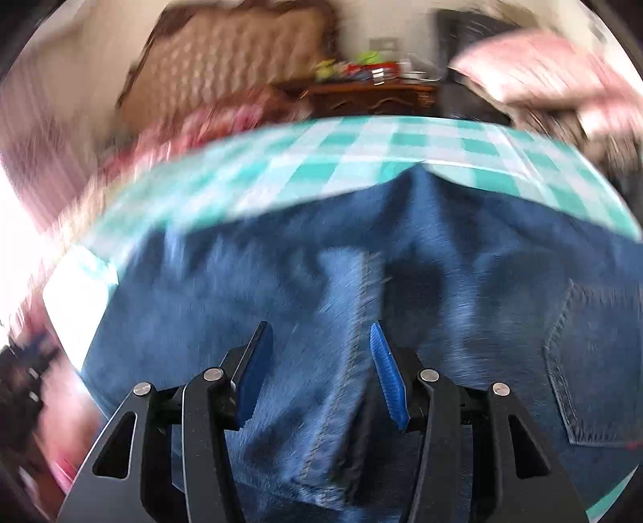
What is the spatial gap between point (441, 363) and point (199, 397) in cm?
11.8

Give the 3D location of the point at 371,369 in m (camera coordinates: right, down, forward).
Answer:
(0.025, 0.054, 0.123)

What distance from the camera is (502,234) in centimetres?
15.7

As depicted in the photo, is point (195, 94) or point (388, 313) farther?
point (195, 94)

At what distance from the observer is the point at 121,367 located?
0.152 metres

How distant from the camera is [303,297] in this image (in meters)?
0.162

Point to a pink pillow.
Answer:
[551,73]

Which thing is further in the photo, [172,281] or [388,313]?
[172,281]

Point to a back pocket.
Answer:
(595, 362)

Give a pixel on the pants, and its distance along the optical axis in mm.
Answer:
[462, 258], 149 mm

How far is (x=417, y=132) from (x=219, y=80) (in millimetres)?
1570

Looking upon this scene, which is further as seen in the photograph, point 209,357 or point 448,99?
point 448,99

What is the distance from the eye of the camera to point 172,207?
0.363 metres

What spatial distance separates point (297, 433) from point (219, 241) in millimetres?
173

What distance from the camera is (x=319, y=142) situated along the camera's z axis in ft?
1.251

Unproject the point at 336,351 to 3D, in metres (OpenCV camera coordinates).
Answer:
(0.007, 0.047, 0.133)

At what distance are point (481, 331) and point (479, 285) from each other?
0.031 meters

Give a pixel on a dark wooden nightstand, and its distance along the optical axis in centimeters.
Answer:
(374, 97), 84.5 centimeters

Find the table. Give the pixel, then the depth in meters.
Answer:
(362, 145), 0.341 meters

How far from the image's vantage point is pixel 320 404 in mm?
114

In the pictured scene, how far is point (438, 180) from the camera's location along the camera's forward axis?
7.84 inches

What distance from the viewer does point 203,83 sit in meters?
1.217
